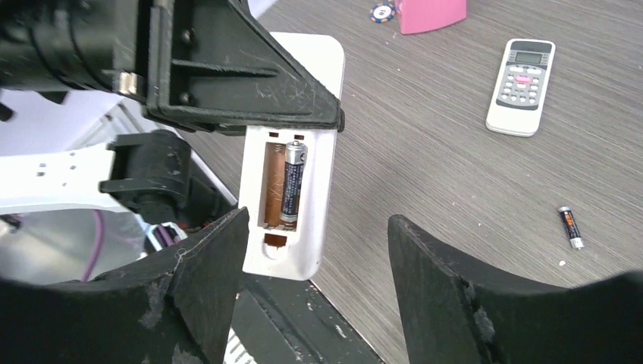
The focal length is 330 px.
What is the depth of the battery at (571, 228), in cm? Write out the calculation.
Actual size ≈ 4.3 cm
Edge pixels: (563, 206), (579, 249)
Size in pixels = √((579 − 563)² + (249 − 206)²) = 46 px
Distance = focal length × actual size ÷ size in pixels = 330 × 4.3 ÷ 46 = 30.8 cm
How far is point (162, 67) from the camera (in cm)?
14.6
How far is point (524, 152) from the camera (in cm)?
37.0
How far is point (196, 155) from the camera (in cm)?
49.9
